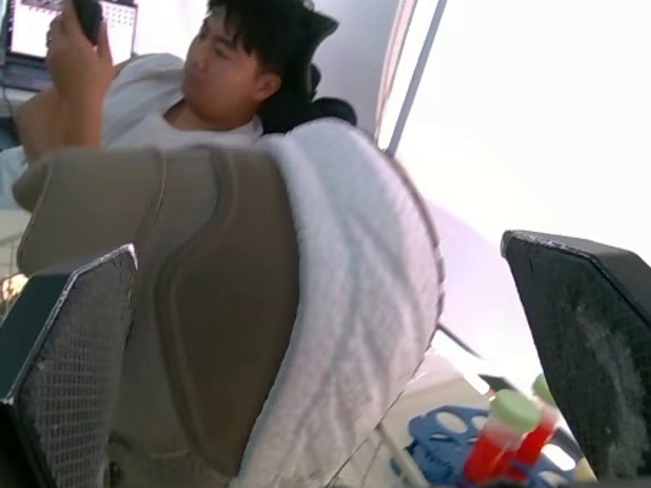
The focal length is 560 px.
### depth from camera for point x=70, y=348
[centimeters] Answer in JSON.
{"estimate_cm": 7.1}

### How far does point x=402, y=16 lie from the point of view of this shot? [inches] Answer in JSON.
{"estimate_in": 44.0}

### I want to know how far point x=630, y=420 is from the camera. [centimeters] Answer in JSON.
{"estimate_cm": 7.2}

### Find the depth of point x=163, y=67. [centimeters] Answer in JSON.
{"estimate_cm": 99.4}

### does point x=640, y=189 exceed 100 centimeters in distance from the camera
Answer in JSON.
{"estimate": false}

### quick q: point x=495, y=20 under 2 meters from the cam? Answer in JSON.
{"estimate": true}

